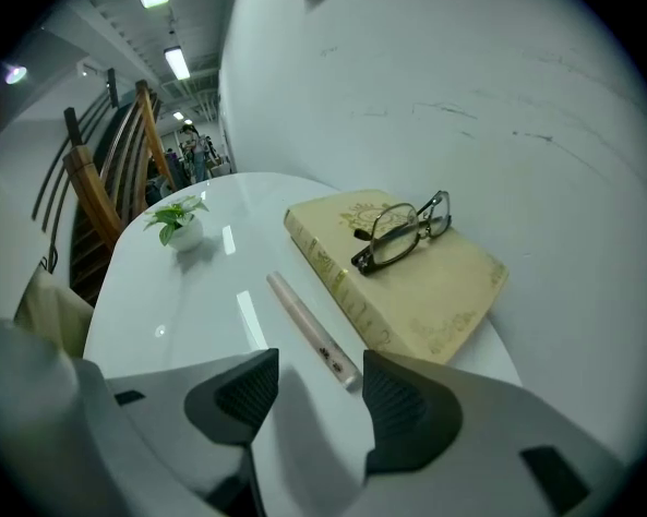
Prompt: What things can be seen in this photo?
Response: A potted plant, a slim pink tube, a thick book and a pair of glasses are on a white table, with a wall, a staircase railing and ceiling lights around it and gripper fingers in front.

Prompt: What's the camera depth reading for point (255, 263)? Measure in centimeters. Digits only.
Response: 19.4

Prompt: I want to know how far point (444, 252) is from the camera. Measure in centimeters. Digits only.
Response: 13.6

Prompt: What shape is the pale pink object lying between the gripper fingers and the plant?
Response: It is a long, slim cylinder.

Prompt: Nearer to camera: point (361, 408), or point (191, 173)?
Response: point (361, 408)

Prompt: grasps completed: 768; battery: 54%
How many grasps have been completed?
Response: 768 grasps have been completed.

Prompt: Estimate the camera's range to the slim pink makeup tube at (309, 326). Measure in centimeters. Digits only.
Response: 12.1

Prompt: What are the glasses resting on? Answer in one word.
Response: Book

